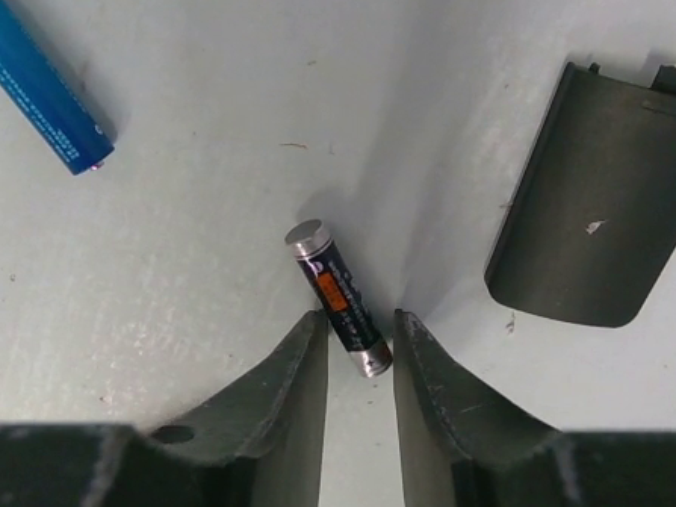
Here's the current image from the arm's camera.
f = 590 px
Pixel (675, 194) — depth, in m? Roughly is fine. It's roughly 0.12 m from the lens.
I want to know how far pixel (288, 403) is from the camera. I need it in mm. 88 mm or so.
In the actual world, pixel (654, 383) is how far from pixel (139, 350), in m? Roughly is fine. Roughly 0.14 m.
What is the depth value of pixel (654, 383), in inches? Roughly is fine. Around 6 in.
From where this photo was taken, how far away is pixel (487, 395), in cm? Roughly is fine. The camera is 9 cm from pixel (487, 395).
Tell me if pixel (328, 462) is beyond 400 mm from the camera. No.
